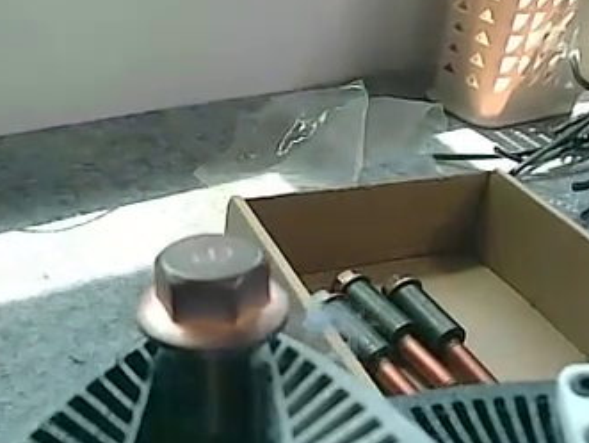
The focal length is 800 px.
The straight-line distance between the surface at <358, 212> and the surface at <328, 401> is 305 mm.
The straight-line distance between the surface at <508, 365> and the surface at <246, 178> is 199 mm.
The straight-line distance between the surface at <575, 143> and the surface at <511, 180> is 217 mm.
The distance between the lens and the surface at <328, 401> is 102 mm.
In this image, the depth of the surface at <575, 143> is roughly 608 mm.
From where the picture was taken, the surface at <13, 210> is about 430 mm away.
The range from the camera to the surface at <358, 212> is 404 mm.
